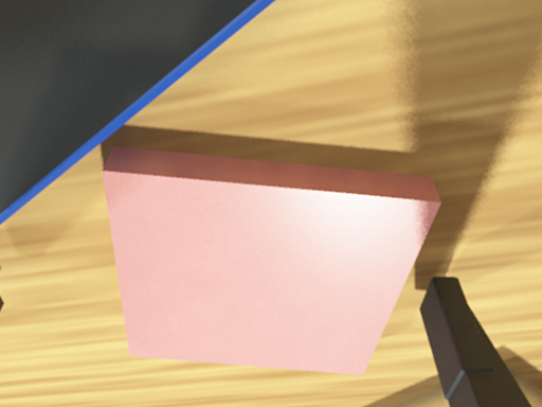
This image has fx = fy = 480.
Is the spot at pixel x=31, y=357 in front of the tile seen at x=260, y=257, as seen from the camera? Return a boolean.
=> false
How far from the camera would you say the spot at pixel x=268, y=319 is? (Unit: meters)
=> 0.110 m
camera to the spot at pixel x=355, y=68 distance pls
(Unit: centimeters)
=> 7.6 cm
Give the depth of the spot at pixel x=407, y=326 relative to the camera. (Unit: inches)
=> 4.9 in
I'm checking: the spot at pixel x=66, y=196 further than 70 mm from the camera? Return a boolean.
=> true
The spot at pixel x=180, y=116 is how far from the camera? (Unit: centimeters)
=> 8.3 cm
